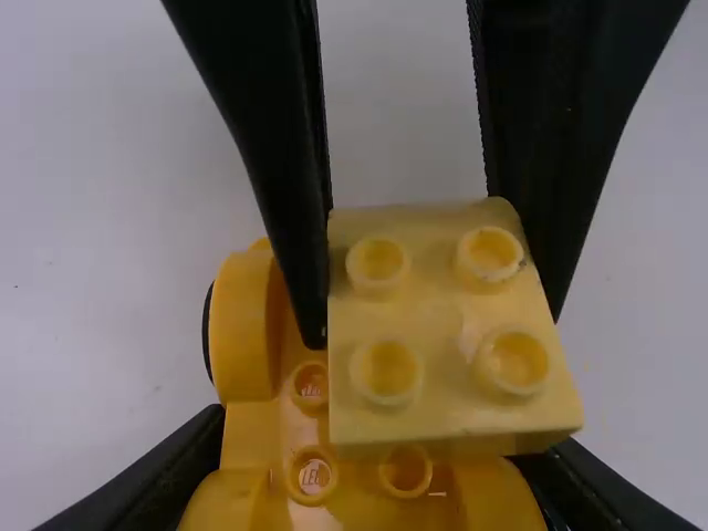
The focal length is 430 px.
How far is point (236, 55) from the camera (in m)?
0.05
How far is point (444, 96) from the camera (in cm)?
15.8
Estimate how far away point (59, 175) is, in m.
0.14
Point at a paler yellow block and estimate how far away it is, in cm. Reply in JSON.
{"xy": [448, 360], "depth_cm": 6.0}
